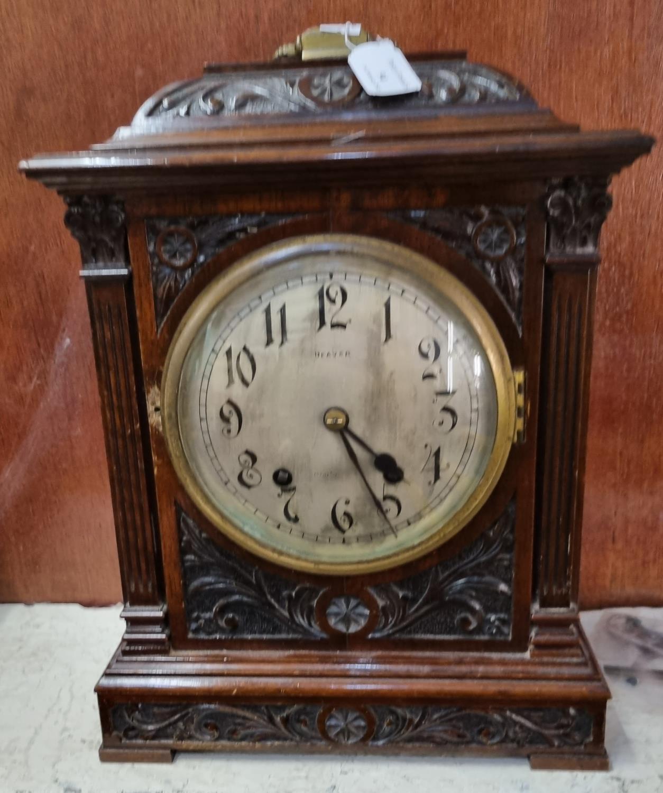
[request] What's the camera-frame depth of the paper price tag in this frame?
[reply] 52.9 centimetres
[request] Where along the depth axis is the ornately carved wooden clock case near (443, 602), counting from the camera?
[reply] 56.5 centimetres
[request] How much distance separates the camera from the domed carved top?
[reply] 53.6 centimetres
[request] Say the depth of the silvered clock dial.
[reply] 53.7 centimetres
